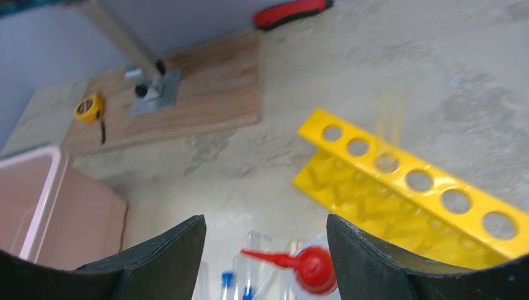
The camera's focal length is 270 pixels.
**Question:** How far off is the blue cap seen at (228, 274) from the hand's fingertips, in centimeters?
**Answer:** 22.6

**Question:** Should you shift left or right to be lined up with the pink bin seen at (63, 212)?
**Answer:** left

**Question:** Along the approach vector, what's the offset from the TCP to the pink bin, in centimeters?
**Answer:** 10.8

